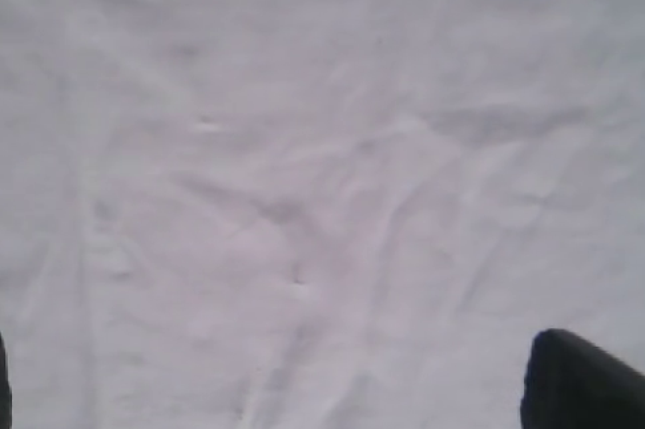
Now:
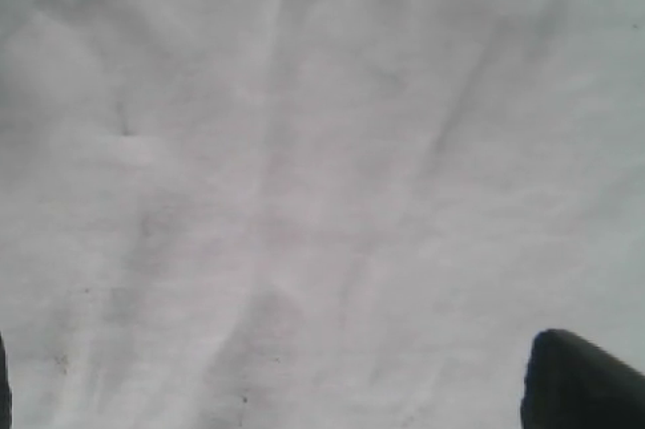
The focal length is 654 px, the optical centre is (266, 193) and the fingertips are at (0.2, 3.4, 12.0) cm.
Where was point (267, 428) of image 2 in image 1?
out of view
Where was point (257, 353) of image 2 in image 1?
[355, 410]
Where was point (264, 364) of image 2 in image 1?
[359, 417]
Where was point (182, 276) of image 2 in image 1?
[316, 363]
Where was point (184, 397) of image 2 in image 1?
out of view
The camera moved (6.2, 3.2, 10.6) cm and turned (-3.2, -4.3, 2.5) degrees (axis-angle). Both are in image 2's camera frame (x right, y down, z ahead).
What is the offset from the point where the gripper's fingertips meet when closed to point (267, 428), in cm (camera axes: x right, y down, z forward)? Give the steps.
Match in image 1: out of view, so can't triangulate
Depth by eye ≈ 16.9 cm
Right of the camera = (x - centre x) · depth / focal length = (267 - 266) · 16.9 / 654 = 0.0 cm
Down from the camera = (y - centre y) · depth / focal length = (428 - 193) · 16.9 / 654 = 6.1 cm
Offset = (right, down, depth) - fingertips = (0.0, 6.1, 16.9) - (0.2, 3.4, 12.0) = (-0.2, 2.7, 4.9) cm
Between the fingers? no
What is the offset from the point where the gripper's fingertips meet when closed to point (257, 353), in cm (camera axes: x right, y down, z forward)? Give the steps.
Match in image 1: (355, 410)
Lens distortion: small
Without the rotation = (355, 410) rotated by (3.2, 4.3, -2.5) degrees = (412, 368)
Parallax in x = 412 - 257 = 155 px
Pixels from centre = 412 - 266 = 146 px
Depth = (focal length · move right - pixels from centre · move ahead) / parallax = (654 · 6.2 - 146 · 10.6) / 155 = (4054.8 - 1547.6) / 155 = 2507.2 / 155 = 16.2 cm
Right of the camera = (x - centre x) · depth / focal length = (257 - 266) · 16.2 / 654 = -0.2 cm
Down from the camera = (y - centre y) · depth / focal length = (353 - 193) · 16.2 / 654 = 4.0 cm
Offset = (right, down, depth) - fingertips = (-0.2, 4.0, 16.2) - (0.2, 3.4, 12.0) = (-0.4, 0.6, 4.2) cm
Between the fingers? no
